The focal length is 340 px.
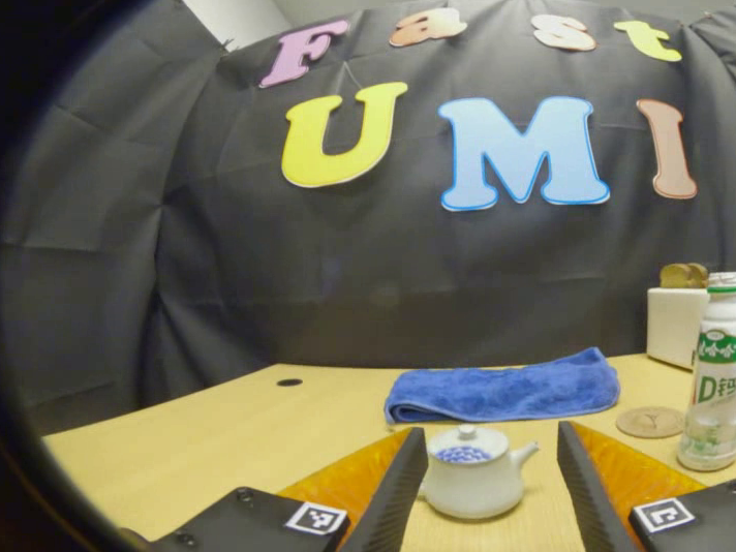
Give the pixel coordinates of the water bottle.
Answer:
(719, 368)

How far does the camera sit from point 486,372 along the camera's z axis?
0.48 meters

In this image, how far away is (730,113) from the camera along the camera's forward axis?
299 mm

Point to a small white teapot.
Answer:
(474,473)

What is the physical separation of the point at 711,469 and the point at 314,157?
0.89 m

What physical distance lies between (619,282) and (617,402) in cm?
33.3

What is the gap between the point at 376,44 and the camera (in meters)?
0.74

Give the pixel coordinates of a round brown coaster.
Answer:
[650, 420]

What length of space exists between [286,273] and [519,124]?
2.063 feet

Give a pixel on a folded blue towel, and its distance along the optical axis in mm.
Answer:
[502, 390], 387 mm

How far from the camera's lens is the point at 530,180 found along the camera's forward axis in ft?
1.91

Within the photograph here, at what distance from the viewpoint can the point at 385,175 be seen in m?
0.69

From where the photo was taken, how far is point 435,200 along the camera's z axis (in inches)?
25.76

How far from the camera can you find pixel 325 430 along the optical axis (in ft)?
1.27

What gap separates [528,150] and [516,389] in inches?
20.57

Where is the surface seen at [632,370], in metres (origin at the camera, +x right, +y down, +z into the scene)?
(0.436, 0.191, 0.420)

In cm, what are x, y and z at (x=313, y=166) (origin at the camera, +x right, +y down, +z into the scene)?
(-14.4, -27.9, 74.1)

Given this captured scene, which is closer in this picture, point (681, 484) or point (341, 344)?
point (681, 484)

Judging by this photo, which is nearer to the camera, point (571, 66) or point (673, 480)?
point (673, 480)

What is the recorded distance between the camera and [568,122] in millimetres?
545

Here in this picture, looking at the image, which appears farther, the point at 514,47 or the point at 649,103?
the point at 514,47
